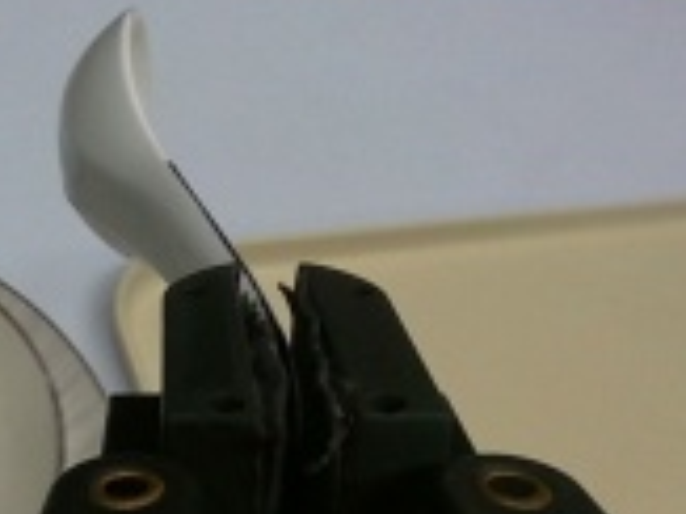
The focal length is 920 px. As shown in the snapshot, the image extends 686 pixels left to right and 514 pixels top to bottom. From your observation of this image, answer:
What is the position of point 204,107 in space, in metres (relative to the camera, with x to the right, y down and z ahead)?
(-0.066, -0.070, 0.428)

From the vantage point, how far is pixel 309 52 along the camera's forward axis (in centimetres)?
49.0

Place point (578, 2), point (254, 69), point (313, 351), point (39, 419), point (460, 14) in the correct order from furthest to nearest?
point (578, 2) → point (460, 14) → point (254, 69) → point (39, 419) → point (313, 351)

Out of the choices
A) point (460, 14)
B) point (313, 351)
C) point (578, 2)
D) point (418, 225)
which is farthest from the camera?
point (578, 2)

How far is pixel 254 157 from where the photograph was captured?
0.420 metres

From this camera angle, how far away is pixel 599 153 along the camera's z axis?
21.57 inches

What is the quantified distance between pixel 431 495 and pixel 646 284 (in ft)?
1.413

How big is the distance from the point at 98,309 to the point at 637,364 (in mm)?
251

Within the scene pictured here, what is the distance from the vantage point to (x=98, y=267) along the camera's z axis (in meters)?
0.343

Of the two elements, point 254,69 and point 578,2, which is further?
point 578,2

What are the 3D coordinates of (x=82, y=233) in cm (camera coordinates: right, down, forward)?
(-10.2, -0.9, 34.9)

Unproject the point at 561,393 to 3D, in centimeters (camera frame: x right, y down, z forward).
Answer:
(9.1, 5.9, 40.9)

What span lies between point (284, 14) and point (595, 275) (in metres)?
0.210

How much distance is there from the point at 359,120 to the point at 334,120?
15 mm

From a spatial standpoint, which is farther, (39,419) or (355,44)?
(355,44)

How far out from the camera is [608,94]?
592 mm

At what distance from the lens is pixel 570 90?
0.576 meters

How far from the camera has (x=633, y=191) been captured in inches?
21.13

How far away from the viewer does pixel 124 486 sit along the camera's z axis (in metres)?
0.073

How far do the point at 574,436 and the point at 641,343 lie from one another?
0.258 feet

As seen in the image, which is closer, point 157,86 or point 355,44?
point 157,86

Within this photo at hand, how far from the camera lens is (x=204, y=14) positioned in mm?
473

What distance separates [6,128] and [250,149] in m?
0.112
